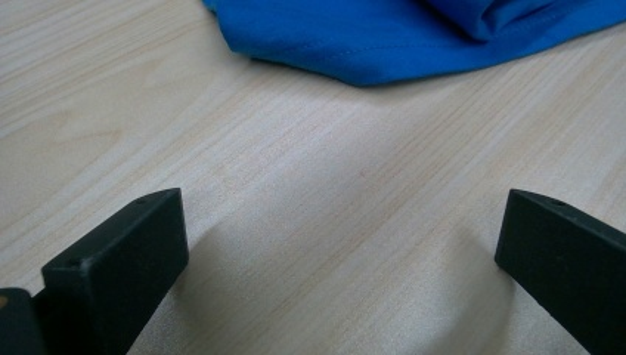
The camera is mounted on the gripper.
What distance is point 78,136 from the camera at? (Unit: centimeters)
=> 11.6 centimetres
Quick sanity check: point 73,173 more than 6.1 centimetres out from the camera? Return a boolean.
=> true
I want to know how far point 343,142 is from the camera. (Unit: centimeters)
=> 11.6 centimetres
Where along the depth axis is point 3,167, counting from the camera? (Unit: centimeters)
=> 11.0 centimetres
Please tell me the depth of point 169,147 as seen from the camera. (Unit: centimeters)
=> 11.5 centimetres
